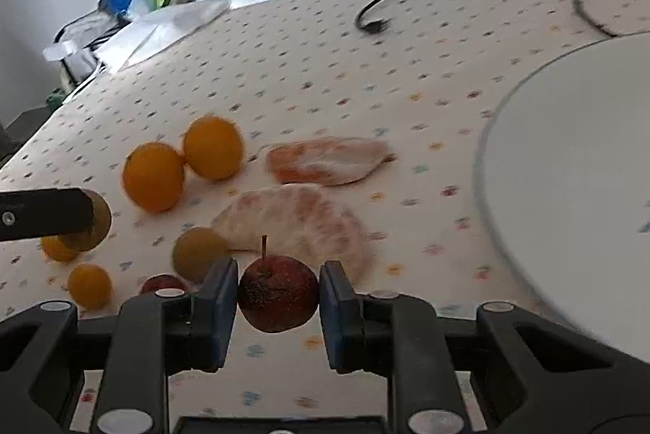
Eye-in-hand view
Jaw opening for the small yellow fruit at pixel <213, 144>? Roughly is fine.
4 cm
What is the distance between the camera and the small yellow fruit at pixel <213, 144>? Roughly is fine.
31 cm
